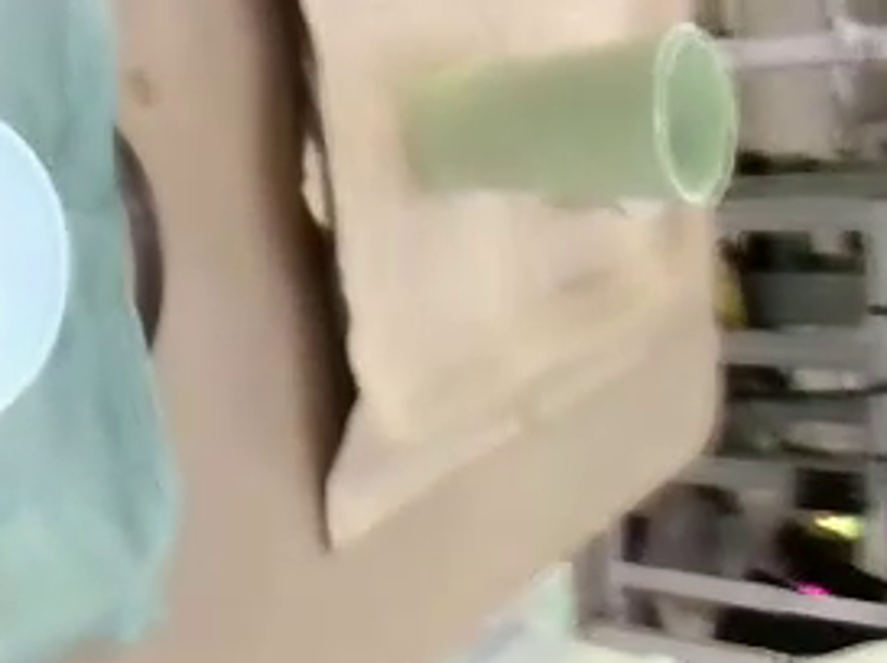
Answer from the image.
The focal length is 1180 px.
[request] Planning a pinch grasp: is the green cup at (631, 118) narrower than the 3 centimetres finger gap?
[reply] no
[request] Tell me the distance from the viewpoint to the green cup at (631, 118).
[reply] roughly 53.0 centimetres
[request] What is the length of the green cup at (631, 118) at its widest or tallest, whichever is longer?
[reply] roughly 17.8 centimetres
